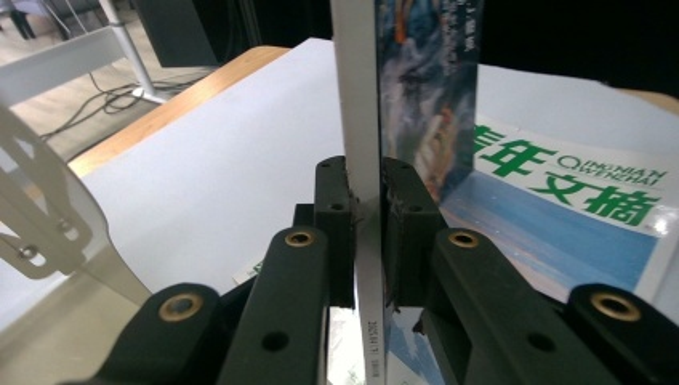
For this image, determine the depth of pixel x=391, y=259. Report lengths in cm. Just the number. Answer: 9.0
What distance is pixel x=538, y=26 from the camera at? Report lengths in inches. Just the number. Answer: 40.0
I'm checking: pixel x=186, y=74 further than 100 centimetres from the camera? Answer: yes
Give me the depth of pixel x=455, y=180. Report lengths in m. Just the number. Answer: 0.249
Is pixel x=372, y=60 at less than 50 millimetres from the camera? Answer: no
